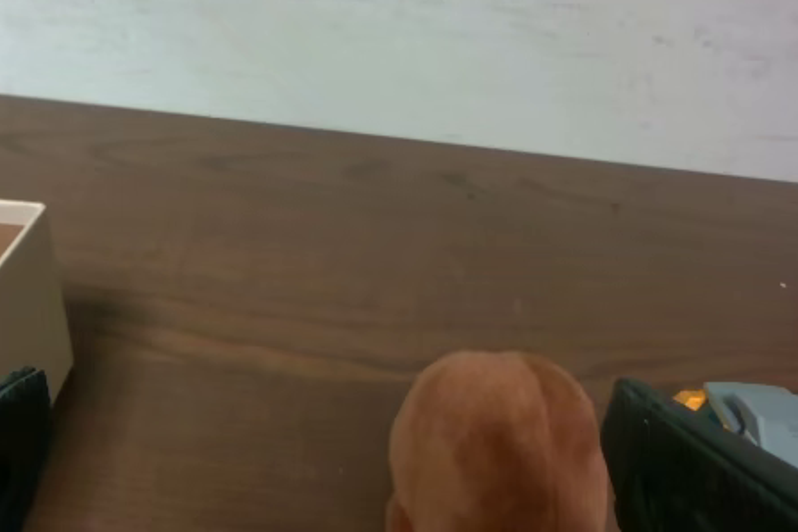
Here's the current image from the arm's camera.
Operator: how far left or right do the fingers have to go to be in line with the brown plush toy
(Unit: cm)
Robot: 6.0 centimetres to the right
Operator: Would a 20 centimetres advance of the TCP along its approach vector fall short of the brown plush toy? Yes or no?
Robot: no
